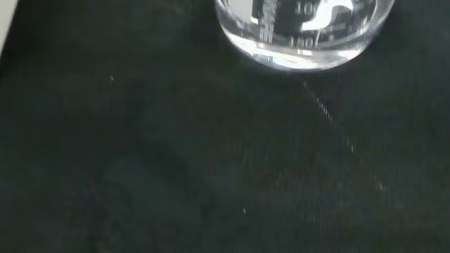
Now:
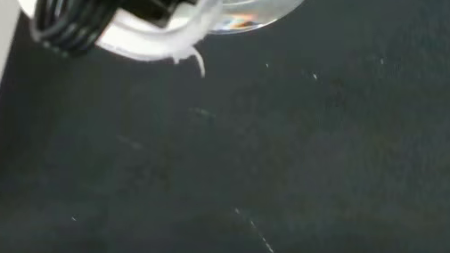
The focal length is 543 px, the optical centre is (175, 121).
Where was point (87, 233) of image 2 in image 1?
[124, 91]
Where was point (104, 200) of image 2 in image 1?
[142, 59]
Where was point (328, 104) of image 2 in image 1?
out of view
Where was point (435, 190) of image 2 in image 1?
out of view
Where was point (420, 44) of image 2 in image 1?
out of view
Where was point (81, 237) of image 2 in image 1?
[118, 94]
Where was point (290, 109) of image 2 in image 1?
out of view
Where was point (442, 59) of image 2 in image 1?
out of view
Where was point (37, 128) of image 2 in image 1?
out of view
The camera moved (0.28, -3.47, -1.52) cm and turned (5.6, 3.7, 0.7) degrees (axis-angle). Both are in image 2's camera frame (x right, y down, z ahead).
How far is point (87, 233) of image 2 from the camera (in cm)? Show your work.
In image 1: (124, 91)
Lens distortion: small
With the camera's turn undone = (124, 91) rotated by (-5.6, -3.7, -0.7) degrees = (88, 145)
Parallax in y = 145 - 233 = -88 px
Pixels from centre = 145 - 121 = 24 px
Depth = (focal length * move down - pixels from centre * move ahead) / parallax = (543 * (-3.47) - 24 * (-1.52)) / (-88) = (-1884.21 - (-36.48)) / (-88) = -1847.73 / (-88) = 21.0 cm
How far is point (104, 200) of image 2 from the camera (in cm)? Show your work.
In image 1: (142, 59)
Lens distortion: small
With the camera's turn undone = (142, 59) rotated by (-5.6, -3.7, -0.7) degrees = (106, 113)
Parallax in y = 113 - 200 = -87 px
Pixels from centre = 113 - 121 = -8 px
Depth = (focal length * move down - pixels from centre * move ahead) / parallax = (543 * (-3.47) - (-8) * (-1.52)) / (-87) = (-1884.21 - 12.16) / (-87) = -1896.37 / (-87) = 21.8 cm
